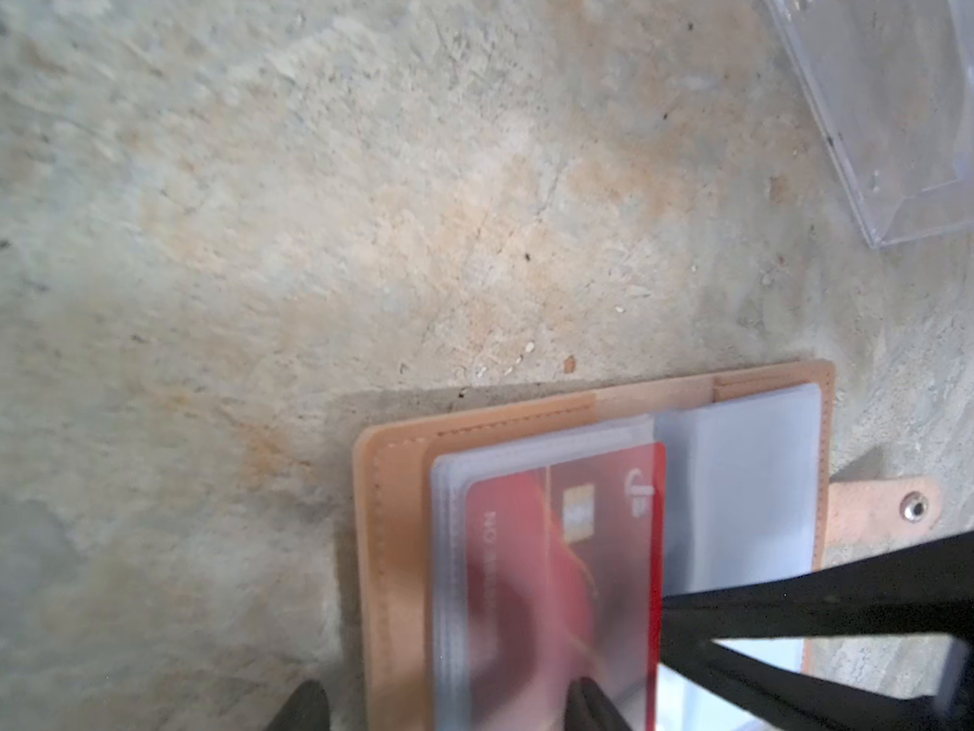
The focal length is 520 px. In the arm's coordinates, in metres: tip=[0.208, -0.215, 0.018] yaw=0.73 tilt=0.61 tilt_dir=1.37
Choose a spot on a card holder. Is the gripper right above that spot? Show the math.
Card holder: pixel (392, 559)
Going straight down, the gripper lands at: (411, 673)
Error right in the image ~ -0.003 m
Error up in the image ~ 0.023 m
Image right, in the arm's axes = (cos(yaw), sin(yaw)) = (cos(0.73), sin(0.73)) = (0.745, 0.667)
Image up, in the arm's axes = (-sin(yaw), cos(yaw)) = (-0.667, 0.745)
Move = error right * image right + error up * image up = -0.003 * (0.745, 0.667) + 0.023 * (-0.667, 0.745) = (-0.018, 0.015) m
New position = tip + move = (0.208, -0.215) + (-0.018, 0.015) = (0.190, -0.200) m
Distance to move = sqrt((-0.018)**2 + 0.015**2) = 0.023 m
Lined up (within 0.02 m)? 0.023 >= 0.02, so no
